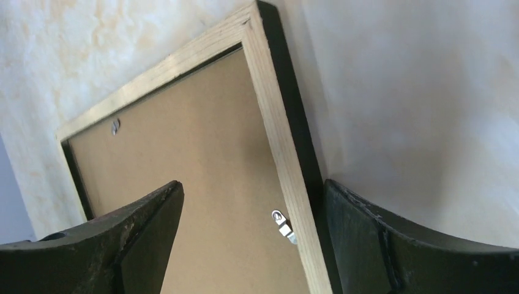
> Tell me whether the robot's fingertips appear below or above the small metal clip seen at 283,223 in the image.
above
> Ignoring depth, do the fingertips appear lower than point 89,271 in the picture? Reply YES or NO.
NO
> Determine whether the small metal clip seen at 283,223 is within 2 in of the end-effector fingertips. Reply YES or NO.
YES
